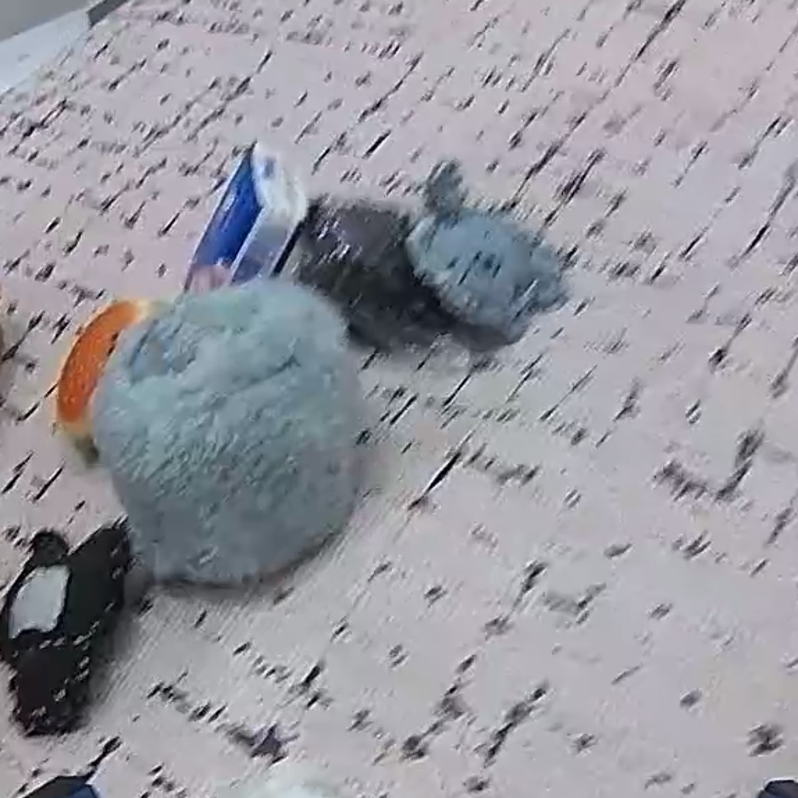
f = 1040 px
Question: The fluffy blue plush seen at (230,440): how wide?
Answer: ~7.9 cm.

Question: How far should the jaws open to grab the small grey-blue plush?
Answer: ~5.3 cm.

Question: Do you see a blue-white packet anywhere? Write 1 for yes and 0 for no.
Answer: 1

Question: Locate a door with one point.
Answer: There isn't a door in this view.

